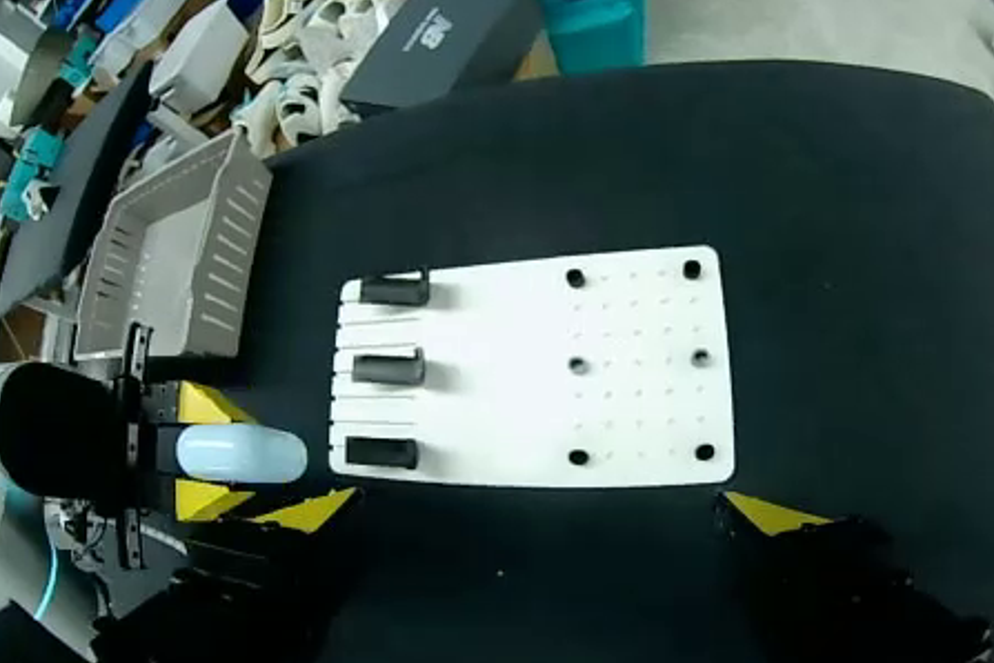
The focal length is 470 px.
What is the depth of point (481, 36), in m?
0.61
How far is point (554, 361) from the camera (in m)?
0.32
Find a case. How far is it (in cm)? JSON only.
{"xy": [247, 454], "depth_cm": 14.3}
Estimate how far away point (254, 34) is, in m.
1.27
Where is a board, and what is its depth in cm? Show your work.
Position in the image: (619, 345)
Opposite edges: (522, 260), (534, 487)
Apparent size = sqrt((534 - 522)**2 + (487 - 260)**2) = 227 px
True size ~ 15.9 cm
Distance from the camera = focal length * true size / apparent size = 470 * 15.9 / 227 = 32.9 cm
